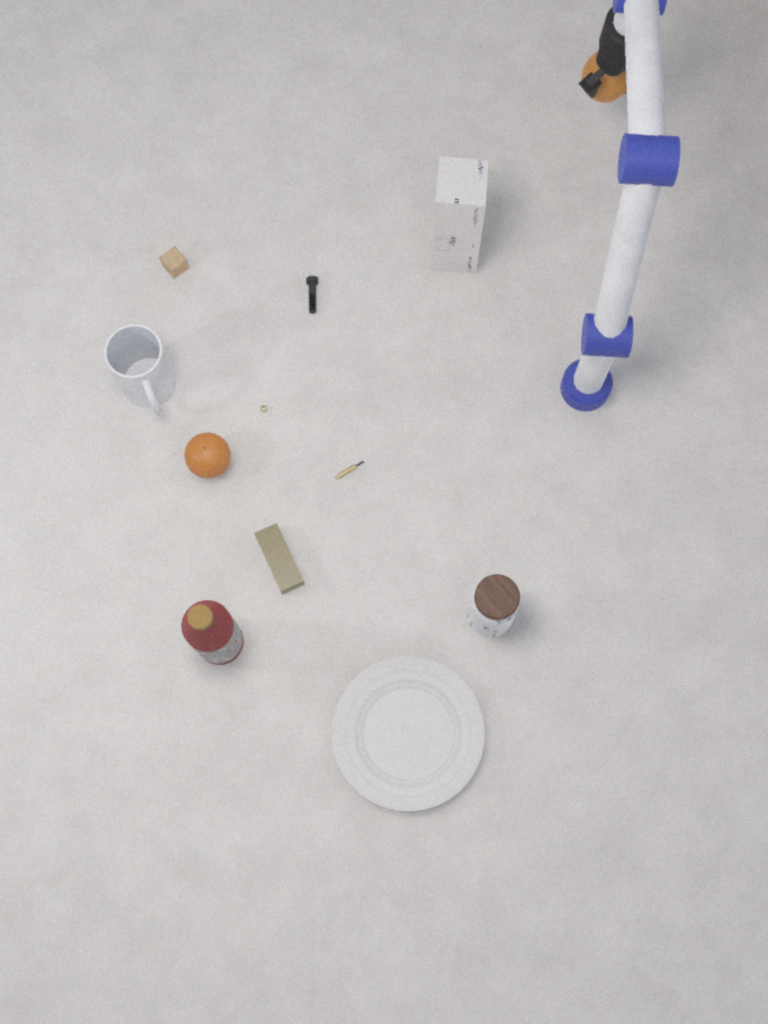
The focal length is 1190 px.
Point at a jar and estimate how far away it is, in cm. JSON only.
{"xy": [493, 605], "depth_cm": 150.9}
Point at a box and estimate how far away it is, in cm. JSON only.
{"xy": [459, 214], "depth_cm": 161.6}
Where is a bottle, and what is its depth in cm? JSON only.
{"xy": [212, 632], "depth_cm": 147.9}
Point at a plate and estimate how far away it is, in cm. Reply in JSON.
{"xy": [408, 733], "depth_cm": 158.9}
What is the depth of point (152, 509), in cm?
168.1
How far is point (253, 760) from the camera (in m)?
1.58
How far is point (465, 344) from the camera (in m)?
1.75
